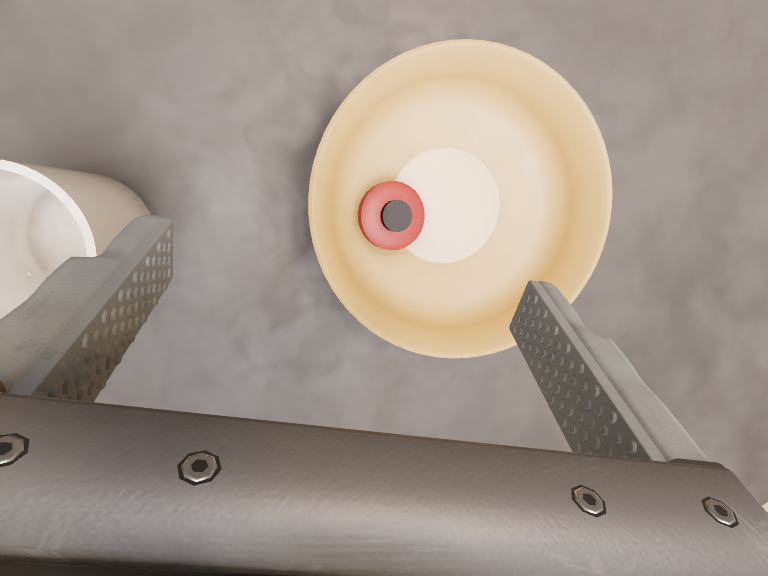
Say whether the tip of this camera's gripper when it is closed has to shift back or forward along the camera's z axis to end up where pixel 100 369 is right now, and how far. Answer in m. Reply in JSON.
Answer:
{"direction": "back", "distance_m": 0.053}

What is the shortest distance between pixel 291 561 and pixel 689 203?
0.395 metres

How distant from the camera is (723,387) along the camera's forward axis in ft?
1.272

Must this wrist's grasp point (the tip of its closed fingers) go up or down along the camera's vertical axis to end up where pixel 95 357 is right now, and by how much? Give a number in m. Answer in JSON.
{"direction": "down", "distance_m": 0.017}

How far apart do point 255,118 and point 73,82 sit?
106mm

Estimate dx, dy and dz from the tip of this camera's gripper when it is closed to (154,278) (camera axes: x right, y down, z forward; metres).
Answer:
(-0.052, 0.001, -0.026)

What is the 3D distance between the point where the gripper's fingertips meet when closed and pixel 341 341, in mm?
188

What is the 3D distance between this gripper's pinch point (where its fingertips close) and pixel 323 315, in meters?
0.182

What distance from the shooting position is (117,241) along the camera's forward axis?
12.0 cm

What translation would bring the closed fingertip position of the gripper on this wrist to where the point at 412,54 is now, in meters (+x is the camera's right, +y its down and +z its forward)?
(0.024, -0.121, 0.101)

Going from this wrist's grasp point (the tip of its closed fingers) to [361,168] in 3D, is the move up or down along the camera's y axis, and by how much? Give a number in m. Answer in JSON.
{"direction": "up", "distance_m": 0.072}

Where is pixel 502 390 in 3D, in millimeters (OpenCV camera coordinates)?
(89, 77, 360)

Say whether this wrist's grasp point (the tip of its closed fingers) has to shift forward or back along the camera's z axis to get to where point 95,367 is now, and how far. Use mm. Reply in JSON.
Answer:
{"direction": "back", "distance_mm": 54}

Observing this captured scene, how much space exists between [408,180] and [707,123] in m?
0.224

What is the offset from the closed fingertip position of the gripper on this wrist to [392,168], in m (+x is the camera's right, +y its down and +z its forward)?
(0.014, -0.074, 0.156)

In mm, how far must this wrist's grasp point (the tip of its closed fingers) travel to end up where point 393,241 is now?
156

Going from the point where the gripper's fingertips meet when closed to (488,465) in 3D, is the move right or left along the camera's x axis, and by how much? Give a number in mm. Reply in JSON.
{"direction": "right", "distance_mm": 23}

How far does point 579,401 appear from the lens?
0.392 feet

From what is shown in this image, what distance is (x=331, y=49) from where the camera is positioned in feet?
0.981

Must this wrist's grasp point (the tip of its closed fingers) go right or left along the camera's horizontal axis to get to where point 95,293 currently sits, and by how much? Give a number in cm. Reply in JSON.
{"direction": "left", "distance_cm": 5.2}
